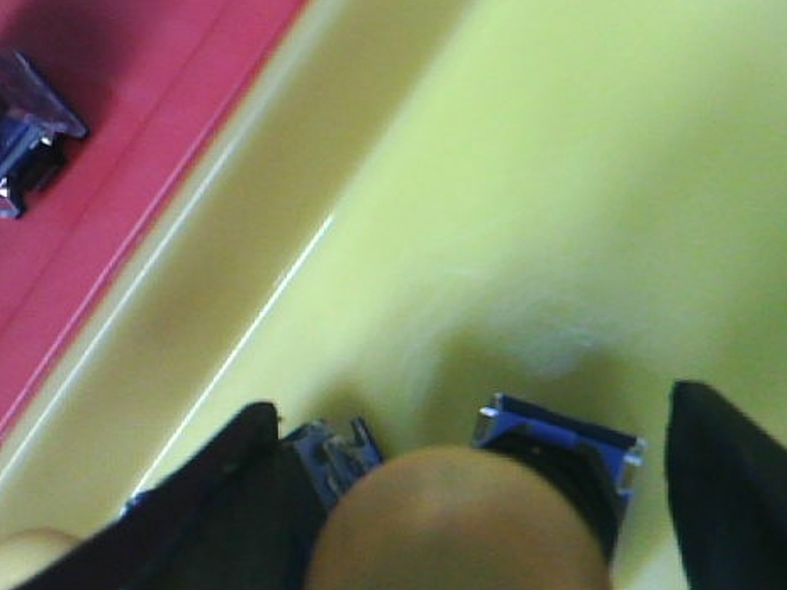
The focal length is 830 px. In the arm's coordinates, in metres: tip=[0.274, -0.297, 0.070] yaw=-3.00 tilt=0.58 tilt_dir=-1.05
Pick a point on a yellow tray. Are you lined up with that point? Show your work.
Yellow tray: at (625, 121)
Going straight down, the gripper lands at: (487, 459)
Offset right in the picture ≈ 0.019 m
Offset up in the picture ≈ 0.063 m
Picture right, in the arm's axes = (cos(yaw), sin(yaw)) = (cos(-3.00), sin(-3.00)) = (-0.990, -0.141)
Picture up, in the arm's axes = (-sin(yaw), cos(yaw)) = (0.141, -0.990)
Move = offset right × picture right + offset up × picture up = 0.019 × (-0.990, -0.141) + 0.063 × (0.141, -0.990) = (-0.010, -0.065) m
Target = tip + move = (0.274, -0.297) + (-0.010, -0.065) = (0.264, -0.362) m
Distance to move = √((-0.010)² + (-0.065)²) = 0.066 m
Lined up (within 0.02 m)? 0.066 ≥ 0.02, so no
